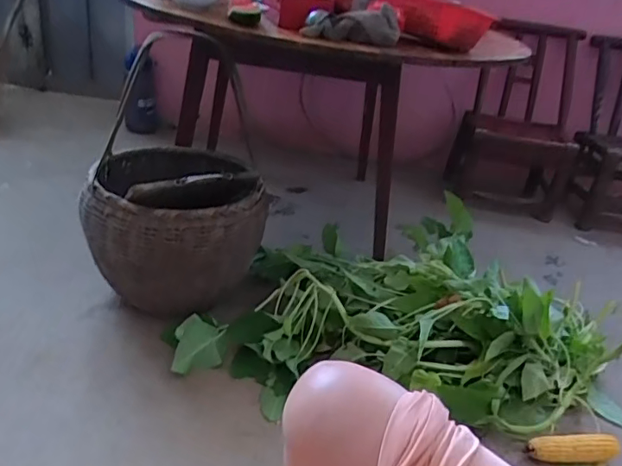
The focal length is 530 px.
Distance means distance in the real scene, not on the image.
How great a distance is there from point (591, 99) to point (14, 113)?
2.451m

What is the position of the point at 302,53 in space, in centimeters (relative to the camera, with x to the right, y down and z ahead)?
(-1.5, -33.9, 100.0)

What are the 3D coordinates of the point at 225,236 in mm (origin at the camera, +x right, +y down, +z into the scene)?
(-170, 6, 1063)

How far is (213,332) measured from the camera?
1.130 m

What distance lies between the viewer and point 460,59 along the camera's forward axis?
3.623 ft

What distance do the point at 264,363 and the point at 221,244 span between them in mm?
267

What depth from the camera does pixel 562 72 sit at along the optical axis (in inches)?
88.79

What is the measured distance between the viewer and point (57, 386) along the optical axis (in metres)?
1.003

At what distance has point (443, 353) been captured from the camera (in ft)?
3.767

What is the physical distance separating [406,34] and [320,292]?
56.4cm

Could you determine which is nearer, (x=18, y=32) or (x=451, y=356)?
(x=451, y=356)

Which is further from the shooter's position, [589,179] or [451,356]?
[589,179]

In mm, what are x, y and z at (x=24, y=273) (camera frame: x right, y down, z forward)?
(-696, 100, 1292)

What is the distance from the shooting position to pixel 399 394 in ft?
1.470

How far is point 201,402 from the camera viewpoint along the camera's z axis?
3.276 ft

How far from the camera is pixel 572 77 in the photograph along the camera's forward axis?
2.343 meters

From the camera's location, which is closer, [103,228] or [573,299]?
[103,228]

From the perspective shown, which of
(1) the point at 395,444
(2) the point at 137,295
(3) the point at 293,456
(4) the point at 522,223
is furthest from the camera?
(4) the point at 522,223

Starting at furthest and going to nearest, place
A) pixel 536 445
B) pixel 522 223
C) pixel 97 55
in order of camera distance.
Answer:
pixel 97 55, pixel 522 223, pixel 536 445

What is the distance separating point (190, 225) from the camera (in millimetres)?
1027

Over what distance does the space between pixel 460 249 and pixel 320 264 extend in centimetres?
34.2

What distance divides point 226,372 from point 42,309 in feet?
1.480

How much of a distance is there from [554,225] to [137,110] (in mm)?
1626
